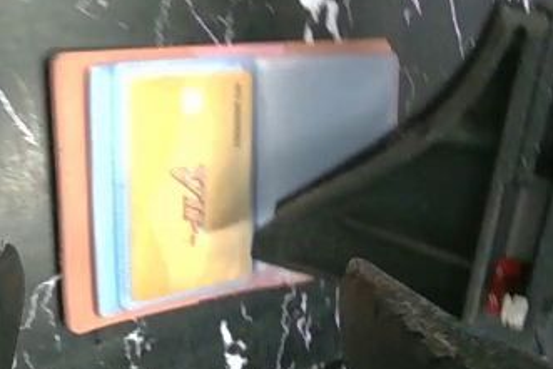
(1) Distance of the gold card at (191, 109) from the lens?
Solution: Approximately 27.3 cm
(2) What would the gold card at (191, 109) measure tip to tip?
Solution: Approximately 8.4 cm
